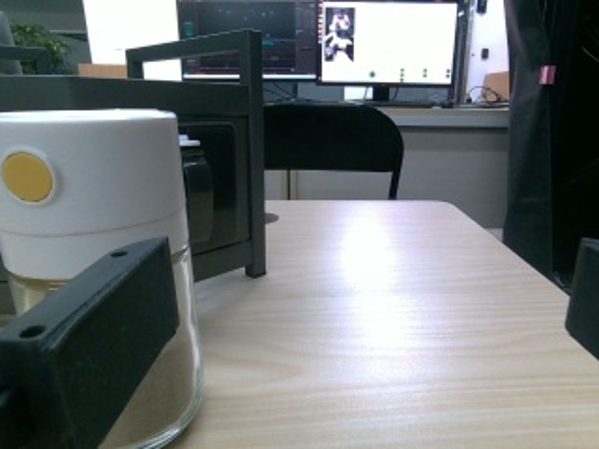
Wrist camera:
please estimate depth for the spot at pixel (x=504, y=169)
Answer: 61.1 inches
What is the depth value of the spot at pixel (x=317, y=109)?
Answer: 37.5 inches
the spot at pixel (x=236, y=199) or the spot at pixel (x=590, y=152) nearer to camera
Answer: The spot at pixel (x=236, y=199)
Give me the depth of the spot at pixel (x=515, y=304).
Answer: 10.4 inches
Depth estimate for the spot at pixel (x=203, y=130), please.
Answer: 8.2 inches
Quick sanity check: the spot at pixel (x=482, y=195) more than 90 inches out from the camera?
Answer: No
